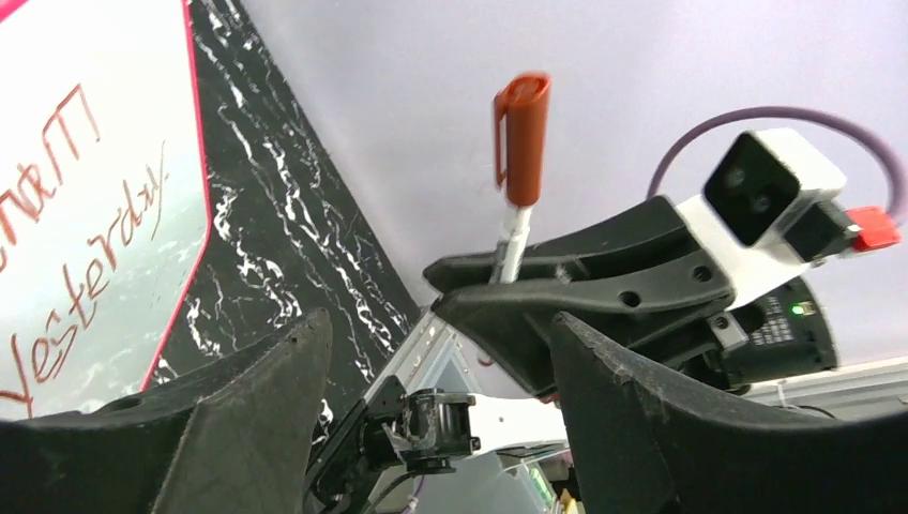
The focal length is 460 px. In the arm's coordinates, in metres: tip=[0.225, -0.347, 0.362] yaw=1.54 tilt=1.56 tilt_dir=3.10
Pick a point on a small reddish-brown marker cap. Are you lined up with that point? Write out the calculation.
Small reddish-brown marker cap: at (521, 102)
Where the gripper would land if it went straight down: (9, 472)
Error right in the image ~ -0.036 m (as if seen from straight overhead; perspective puts the point's pixel right of the landing spot)
Error up in the image ~ 0.030 m
Image right, in the arm's axes = (cos(yaw), sin(yaw)) = (cos(1.54), sin(1.54)) = (0.031, 1.000)
Image up, in the arm's axes = (-sin(yaw), cos(yaw)) = (-1.000, 0.031)
Move = error right * image right + error up * image up = -0.036 * (0.031, 1.000) + 0.030 * (-1.000, 0.031) = (-0.031, -0.035) m
New position = tip + move = (0.225, -0.347) + (-0.031, -0.035) = (0.194, -0.382) m
Distance to move = sqrt((-0.031)**2 + (-0.035)**2) = 0.047 m
Lined up (within 0.02 m)? 0.047 >= 0.02, so no
